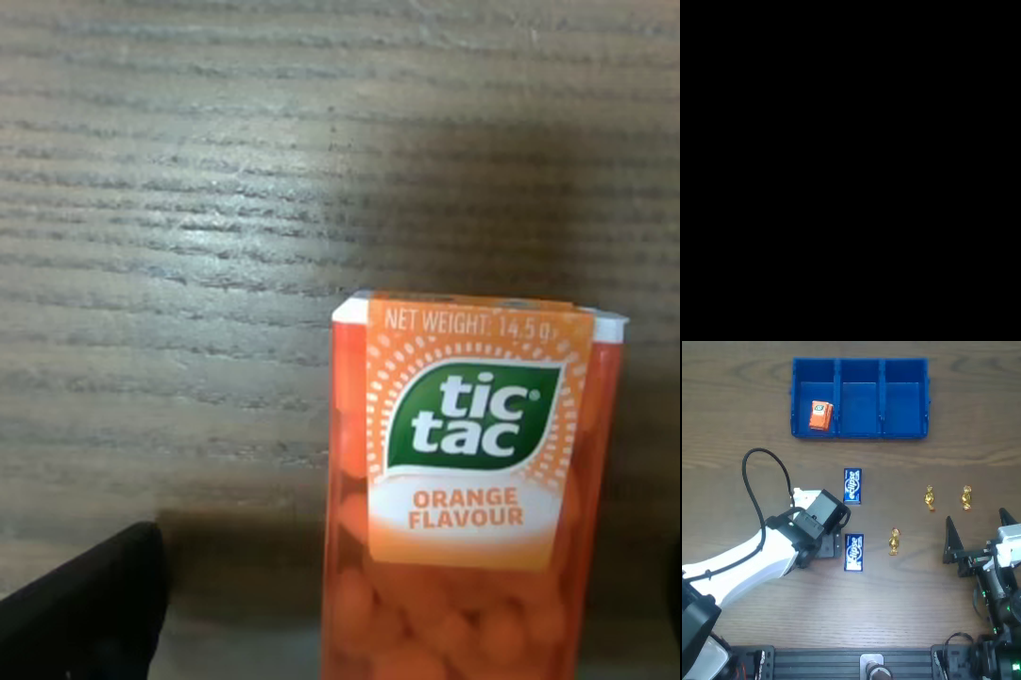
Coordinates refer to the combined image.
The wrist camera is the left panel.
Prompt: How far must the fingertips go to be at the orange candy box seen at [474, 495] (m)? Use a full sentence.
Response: The Euclidean distance from the gripper fingertips to the orange candy box seen at [474, 495] is 0.028 meters.

